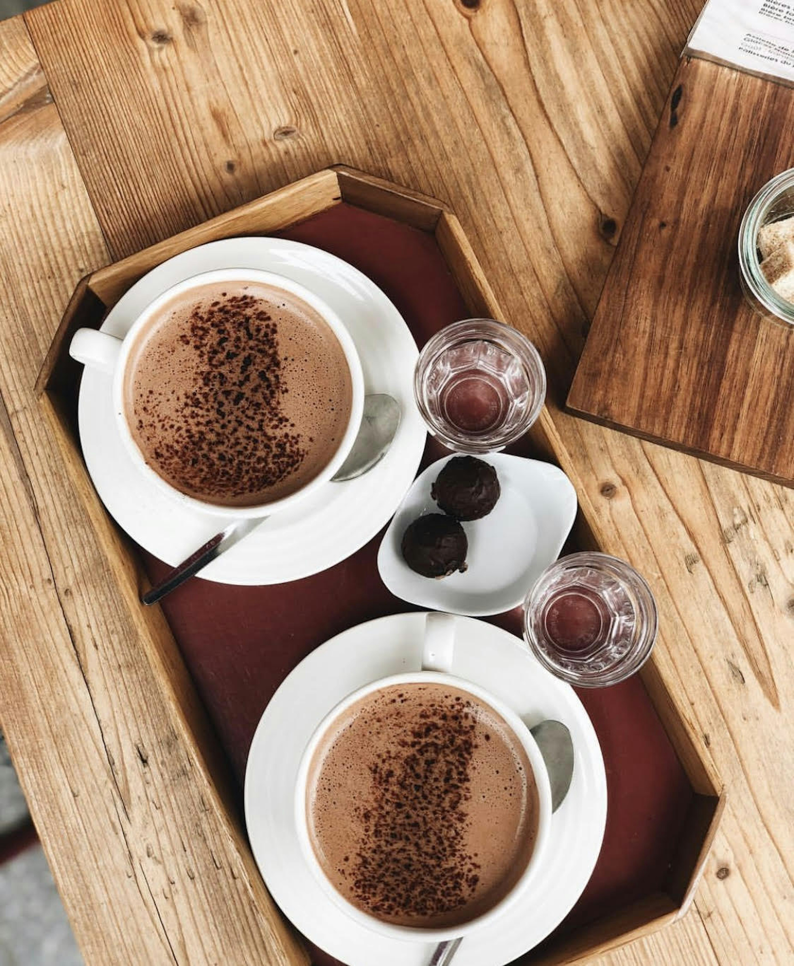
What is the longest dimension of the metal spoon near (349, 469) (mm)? 141 millimetres
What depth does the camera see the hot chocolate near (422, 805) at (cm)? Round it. 48 centimetres
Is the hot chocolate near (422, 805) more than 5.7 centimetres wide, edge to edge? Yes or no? yes
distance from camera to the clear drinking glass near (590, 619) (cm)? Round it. 52 centimetres
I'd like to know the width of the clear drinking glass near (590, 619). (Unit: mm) 61 millimetres
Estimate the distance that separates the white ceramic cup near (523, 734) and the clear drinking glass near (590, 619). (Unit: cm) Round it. 9 centimetres
